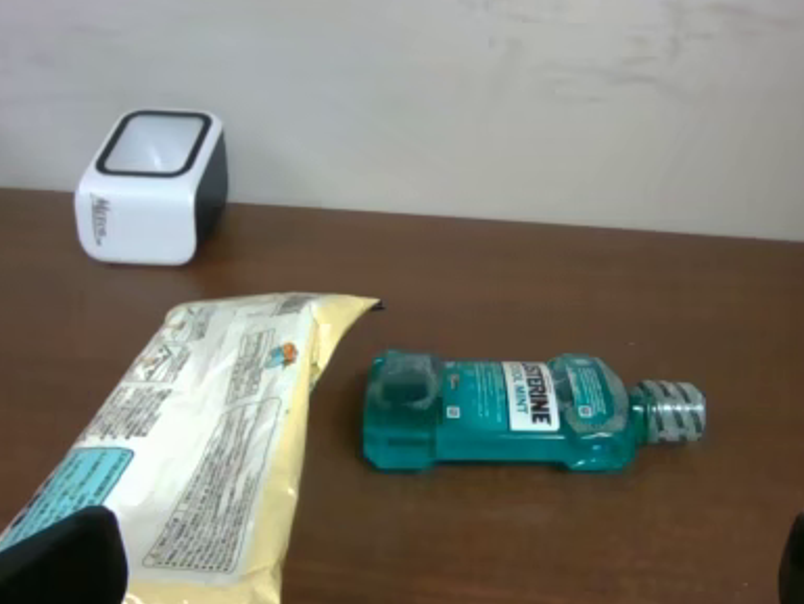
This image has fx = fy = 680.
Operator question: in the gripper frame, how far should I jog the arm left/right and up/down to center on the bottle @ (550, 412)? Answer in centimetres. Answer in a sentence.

Shift 4.8 centimeters right and 11.9 centimeters down.

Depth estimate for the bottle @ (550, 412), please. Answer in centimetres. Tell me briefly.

Maybe 33.3 centimeters.

